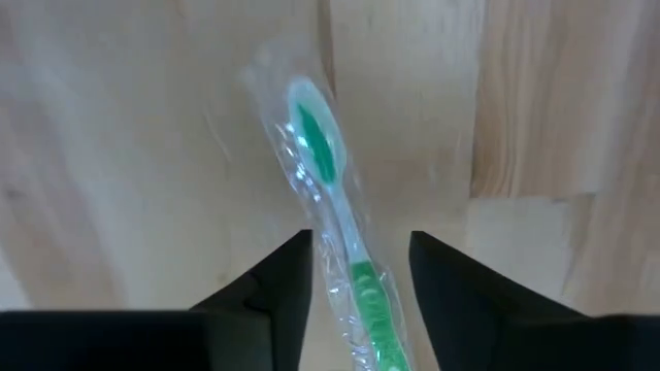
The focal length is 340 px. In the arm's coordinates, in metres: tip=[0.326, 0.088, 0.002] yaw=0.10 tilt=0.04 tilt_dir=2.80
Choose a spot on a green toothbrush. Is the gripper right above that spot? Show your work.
Green toothbrush: pixel (329, 169)
Spot straight below the gripper: (360, 227)
Error right in the picture ≈ -0.011 m
Error up in the picture ≈ 0.023 m
Picture right, in the arm's axes = (cos(yaw), sin(yaw)) = (cos(0.10), sin(0.10)) = (0.995, 0.100)
Picture up, in the arm's axes = (-sin(yaw), cos(yaw)) = (-0.100, 0.995)
Move = error right × picture right + error up × picture up = -0.011 × (0.995, 0.100) + 0.023 × (-0.100, 0.995) = (-0.013, 0.022) m
Target = tip + move = (0.326, 0.088) + (-0.013, 0.022) = (0.313, 0.110) m
Distance to move = √((-0.013)² + 0.022²) = 0.026 m
Lined up (within 0.02 m)? 0.026 ≥ 0.02, so no
